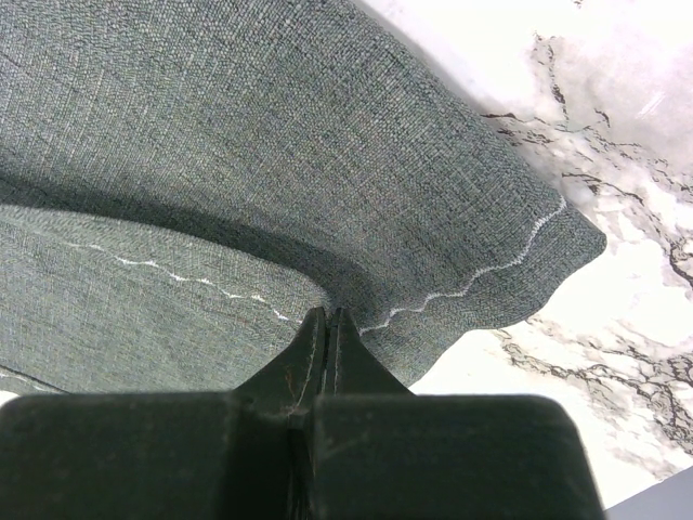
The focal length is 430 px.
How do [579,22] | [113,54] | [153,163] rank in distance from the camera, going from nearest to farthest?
[579,22]
[113,54]
[153,163]

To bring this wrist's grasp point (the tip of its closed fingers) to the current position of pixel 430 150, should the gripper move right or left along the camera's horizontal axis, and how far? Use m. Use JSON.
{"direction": "right", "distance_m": 0.033}

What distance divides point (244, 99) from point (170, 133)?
34mm

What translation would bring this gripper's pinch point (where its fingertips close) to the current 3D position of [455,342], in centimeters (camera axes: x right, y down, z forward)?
(5.3, 1.6, 3.8)

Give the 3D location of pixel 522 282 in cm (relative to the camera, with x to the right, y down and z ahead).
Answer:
(6.3, 0.7, 15.4)

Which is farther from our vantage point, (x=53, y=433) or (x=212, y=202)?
(x=212, y=202)

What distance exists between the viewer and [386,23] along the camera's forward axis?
126 millimetres

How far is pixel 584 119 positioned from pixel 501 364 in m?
0.11

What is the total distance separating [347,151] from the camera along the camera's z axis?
0.15 meters

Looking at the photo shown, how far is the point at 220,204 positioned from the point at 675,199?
0.543 ft

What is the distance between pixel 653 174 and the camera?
14.0cm

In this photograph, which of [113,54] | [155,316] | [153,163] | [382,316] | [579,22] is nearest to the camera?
[579,22]

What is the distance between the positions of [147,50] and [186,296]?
0.351ft

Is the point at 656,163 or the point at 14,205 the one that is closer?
the point at 656,163

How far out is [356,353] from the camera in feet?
0.33

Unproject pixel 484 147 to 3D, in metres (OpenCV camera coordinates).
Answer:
(0.043, -0.036, 0.134)

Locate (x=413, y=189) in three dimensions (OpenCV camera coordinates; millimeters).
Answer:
(22, -26, 149)

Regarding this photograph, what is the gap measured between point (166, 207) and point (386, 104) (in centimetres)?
10.0

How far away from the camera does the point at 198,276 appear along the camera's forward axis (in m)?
0.19

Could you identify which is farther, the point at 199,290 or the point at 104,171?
the point at 199,290

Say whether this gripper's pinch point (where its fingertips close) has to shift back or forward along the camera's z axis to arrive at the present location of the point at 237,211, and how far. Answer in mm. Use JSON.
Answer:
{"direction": "forward", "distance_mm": 22}

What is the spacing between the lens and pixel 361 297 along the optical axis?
18.5 cm

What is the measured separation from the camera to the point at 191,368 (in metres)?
0.23

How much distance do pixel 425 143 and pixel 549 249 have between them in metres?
0.06

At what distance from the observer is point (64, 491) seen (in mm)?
29

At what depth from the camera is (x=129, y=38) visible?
0.444 ft

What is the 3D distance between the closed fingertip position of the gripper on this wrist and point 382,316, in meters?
0.04
